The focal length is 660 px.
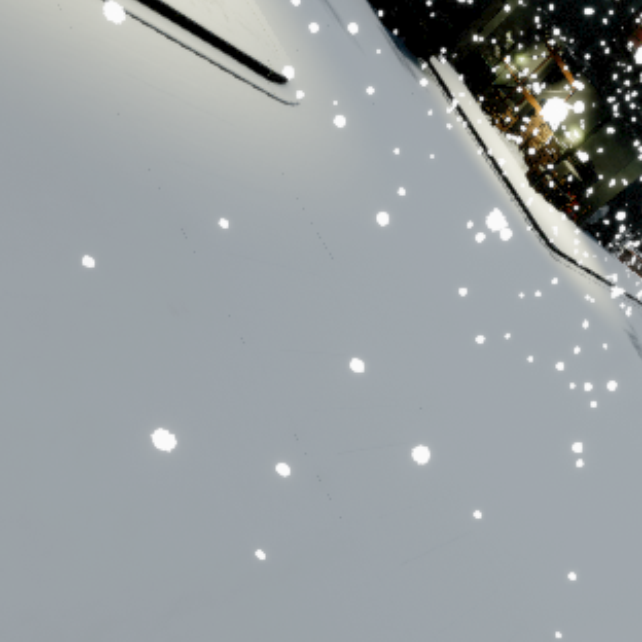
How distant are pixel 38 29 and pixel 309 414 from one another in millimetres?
5209

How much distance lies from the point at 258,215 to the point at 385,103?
11.6 metres

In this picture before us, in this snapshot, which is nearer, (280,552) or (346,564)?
(280,552)

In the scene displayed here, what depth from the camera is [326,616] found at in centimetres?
553

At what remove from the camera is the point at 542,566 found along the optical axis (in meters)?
8.92

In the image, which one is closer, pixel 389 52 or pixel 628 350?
pixel 389 52

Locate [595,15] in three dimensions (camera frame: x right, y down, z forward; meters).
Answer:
(15.09, -16.22, 37.35)

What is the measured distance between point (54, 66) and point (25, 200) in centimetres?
250

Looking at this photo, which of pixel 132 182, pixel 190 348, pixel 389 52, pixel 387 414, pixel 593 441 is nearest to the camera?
pixel 190 348

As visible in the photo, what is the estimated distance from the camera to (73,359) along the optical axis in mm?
5725

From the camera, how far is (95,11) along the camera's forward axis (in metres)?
10.2

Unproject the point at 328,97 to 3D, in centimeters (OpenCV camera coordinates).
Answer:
(34, -472, 1601)

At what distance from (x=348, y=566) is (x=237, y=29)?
10.3 meters

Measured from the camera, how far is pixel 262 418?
6.81 meters

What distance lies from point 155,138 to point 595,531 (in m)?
9.53

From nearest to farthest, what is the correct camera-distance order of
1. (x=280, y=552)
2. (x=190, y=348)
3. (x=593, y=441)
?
(x=280, y=552)
(x=190, y=348)
(x=593, y=441)

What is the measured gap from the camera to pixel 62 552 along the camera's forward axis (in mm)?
4474

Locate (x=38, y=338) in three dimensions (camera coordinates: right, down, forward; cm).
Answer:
(-210, 21, 565)

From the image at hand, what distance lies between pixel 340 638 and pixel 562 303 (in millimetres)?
19099

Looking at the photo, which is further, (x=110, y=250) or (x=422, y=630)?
(x=110, y=250)

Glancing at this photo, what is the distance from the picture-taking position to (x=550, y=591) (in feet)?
28.2

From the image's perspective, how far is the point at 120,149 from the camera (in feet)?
27.5

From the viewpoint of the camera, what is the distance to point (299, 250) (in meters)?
9.96
